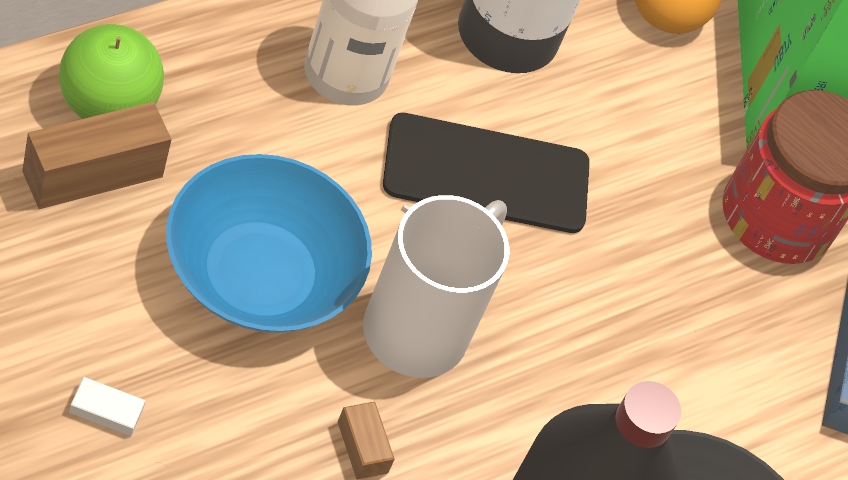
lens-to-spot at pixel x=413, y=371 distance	1.55 metres
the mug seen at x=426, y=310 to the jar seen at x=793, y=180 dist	0.28 metres
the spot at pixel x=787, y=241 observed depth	1.64 metres
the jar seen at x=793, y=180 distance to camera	1.60 metres
